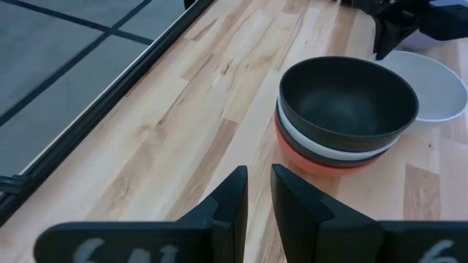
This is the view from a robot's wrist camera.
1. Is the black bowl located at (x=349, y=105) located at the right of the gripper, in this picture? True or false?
true
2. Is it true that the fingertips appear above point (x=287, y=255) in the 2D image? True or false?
True.
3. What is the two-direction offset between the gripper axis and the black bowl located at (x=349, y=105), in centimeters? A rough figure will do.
Shift 15 centimeters right and 2 centimeters down.
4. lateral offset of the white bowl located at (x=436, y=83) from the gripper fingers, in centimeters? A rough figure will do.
Approximately 30 centimeters right.
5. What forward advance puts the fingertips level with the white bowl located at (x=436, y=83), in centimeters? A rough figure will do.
28 centimeters ahead.
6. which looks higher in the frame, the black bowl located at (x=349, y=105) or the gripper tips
The black bowl located at (x=349, y=105) is higher in the frame.
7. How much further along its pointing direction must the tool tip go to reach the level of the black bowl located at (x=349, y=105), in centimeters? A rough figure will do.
About 23 centimeters along the axis.
